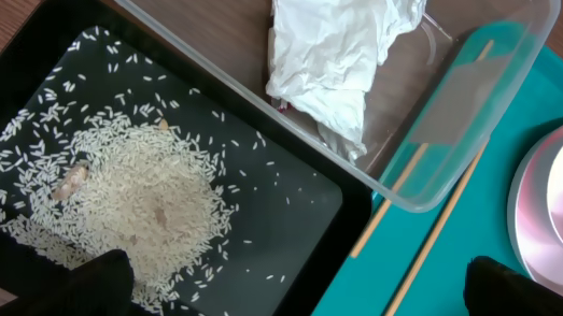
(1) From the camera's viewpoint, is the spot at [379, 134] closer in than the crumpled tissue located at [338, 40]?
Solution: no
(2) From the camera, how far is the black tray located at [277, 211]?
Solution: I'd say 29.2 cm.
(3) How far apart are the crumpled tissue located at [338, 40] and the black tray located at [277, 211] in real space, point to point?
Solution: That's roughly 14.3 cm.
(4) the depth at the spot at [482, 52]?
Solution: Its depth is about 26.8 cm.
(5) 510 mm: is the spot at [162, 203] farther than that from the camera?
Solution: no
